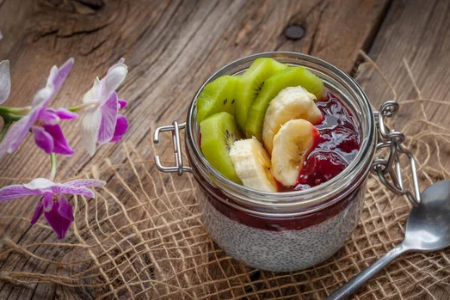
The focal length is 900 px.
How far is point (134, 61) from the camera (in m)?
0.57
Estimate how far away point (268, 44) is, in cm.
58.1
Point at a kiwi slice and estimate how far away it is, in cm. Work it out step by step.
Position in the image: (274, 91)
Endpoints: (245, 124), (309, 71)
Apparent span = sqrt((309 - 245)**2 + (124 - 71)**2) = 83 px
Physical span ~ 4.0 cm
Distance from the camera = focal length * physical span / apparent span = 900 * 4.0 / 83 = 43.4 cm
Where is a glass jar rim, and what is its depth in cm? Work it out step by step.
Position in the image: (300, 196)
Endpoints: (194, 168), (376, 134)
Apparent span = sqrt((376 - 194)**2 + (168 - 134)**2) = 185 px
Physical span ~ 8.6 cm
Distance from the camera = focal length * physical span / apparent span = 900 * 8.6 / 185 = 41.8 cm
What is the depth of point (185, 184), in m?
0.53
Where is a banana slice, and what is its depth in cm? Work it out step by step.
Position in the image: (289, 112)
Endpoints: (261, 132), (313, 94)
Apparent span = sqrt((313 - 261)**2 + (132 - 94)**2) = 64 px
Physical span ~ 3.0 cm
Distance from the camera = focal length * physical span / apparent span = 900 * 3.0 / 64 = 42.2 cm
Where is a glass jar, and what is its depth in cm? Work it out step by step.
Position in the image: (281, 212)
Endpoints: (230, 254), (357, 83)
Apparent span = sqrt((357 - 230)**2 + (254 - 83)**2) = 213 px
Physical span ~ 10.3 cm
Distance from the camera = focal length * physical span / apparent span = 900 * 10.3 / 213 = 43.5 cm
